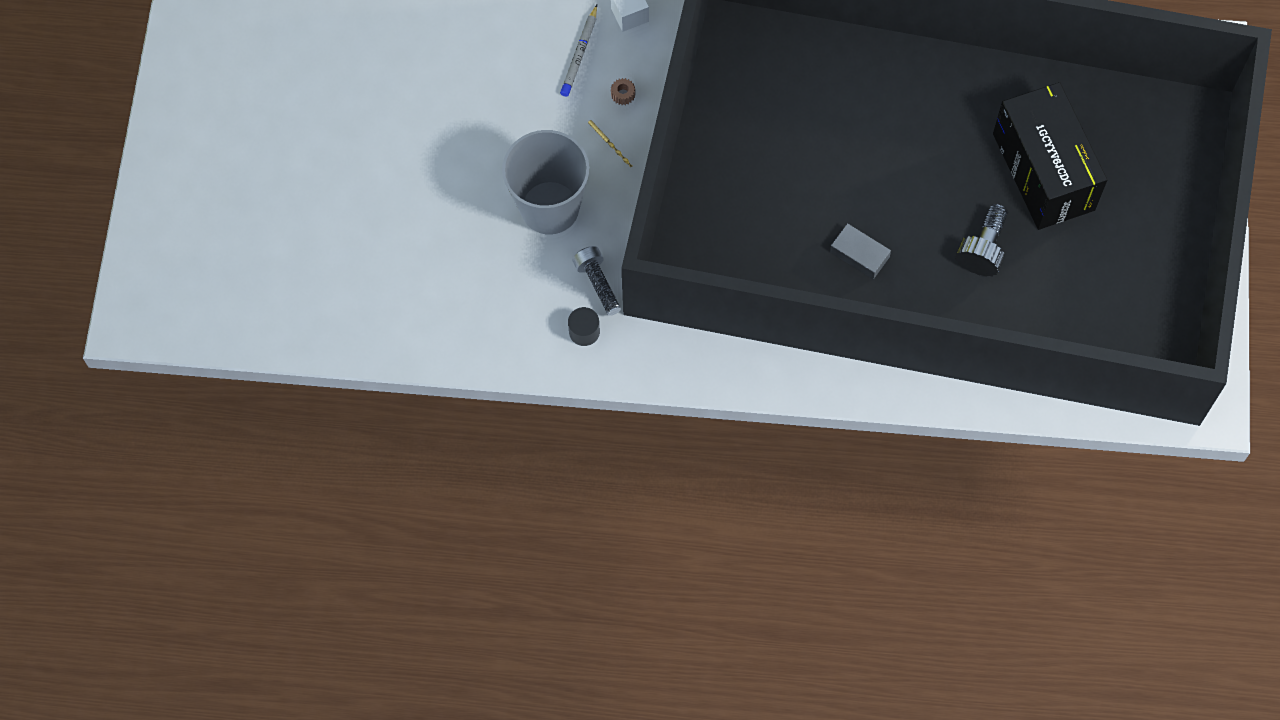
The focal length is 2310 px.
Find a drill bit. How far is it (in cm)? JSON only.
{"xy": [608, 141], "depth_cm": 246.7}
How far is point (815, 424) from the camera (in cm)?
237.3
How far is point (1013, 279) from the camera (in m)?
2.40
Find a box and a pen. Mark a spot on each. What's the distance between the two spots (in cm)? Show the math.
Box: at (1049, 156), depth ≈ 237.3 cm
Pen: at (579, 53), depth ≈ 250.1 cm
Gap in the image plane ≈ 50.2 cm
Depth gap = 250.1 − 237.3 = 12.8 cm
Straight-line distance = √(gap in the image plane² + depth gap²) = √(50.2² + 12.8²) = 51.8 cm
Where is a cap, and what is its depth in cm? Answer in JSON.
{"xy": [584, 326], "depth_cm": 236.3}
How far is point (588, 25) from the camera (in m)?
2.51
